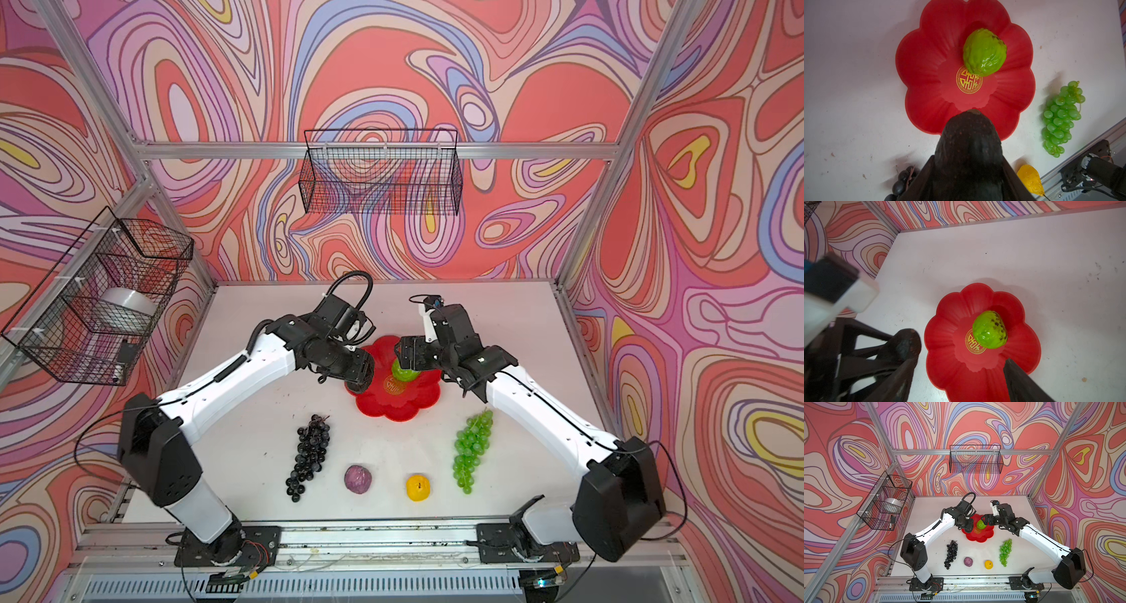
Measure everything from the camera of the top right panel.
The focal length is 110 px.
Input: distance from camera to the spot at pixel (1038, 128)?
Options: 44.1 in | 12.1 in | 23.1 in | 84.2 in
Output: 12.1 in
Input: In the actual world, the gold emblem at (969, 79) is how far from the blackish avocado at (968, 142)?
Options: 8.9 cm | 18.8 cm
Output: 18.8 cm
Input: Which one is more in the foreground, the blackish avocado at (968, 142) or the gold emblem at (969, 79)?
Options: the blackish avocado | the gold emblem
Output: the blackish avocado
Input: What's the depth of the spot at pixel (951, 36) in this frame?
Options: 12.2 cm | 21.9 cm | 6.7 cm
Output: 21.9 cm
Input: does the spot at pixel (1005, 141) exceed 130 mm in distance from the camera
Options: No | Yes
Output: Yes
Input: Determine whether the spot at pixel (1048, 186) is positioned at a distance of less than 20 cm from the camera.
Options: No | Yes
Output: No
